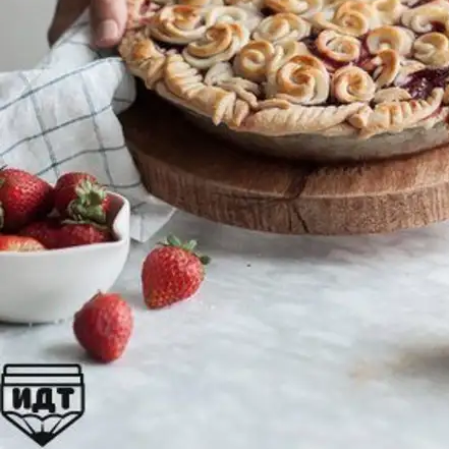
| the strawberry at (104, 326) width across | 0.03 meters |
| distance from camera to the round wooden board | 1.28 meters |
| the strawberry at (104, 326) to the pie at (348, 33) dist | 0.28 meters |
